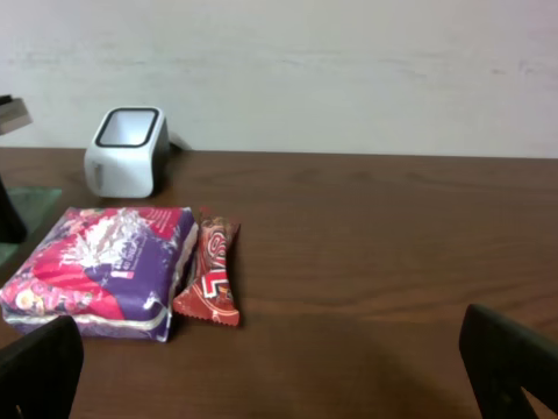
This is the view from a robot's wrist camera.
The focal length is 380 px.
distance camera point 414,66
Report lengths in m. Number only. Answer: 0.525
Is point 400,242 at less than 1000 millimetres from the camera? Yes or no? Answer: Yes
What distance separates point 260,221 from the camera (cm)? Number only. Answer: 43.8
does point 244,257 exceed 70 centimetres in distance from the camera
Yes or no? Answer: No
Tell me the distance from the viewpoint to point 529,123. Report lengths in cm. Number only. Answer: 55.9
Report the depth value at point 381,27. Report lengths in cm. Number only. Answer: 50.1
